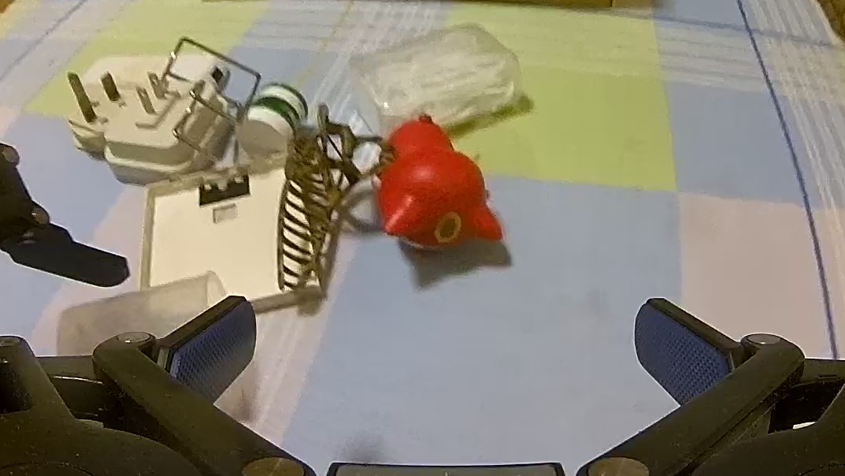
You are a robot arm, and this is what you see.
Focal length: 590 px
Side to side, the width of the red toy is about 4 cm.
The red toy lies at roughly 24 cm from the camera.
